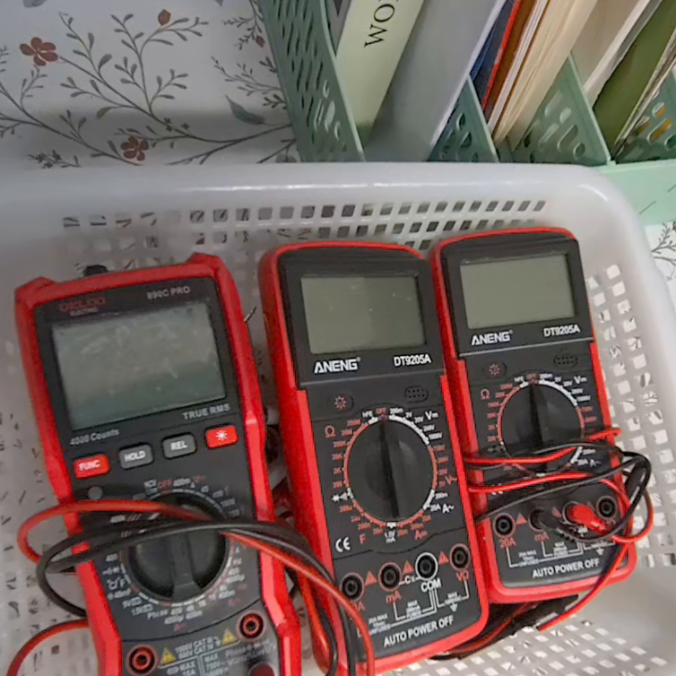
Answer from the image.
**Question:** If a marble started at the red meter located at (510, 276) and rolled straight toward the left edge of the photo, would it cross the photo's centre line?
**Answer:** yes

**Question:** If this photo were placed immediately to the left of another photo, would the red meter be closer to the join than to this photo's outer edge?
**Answer:** yes

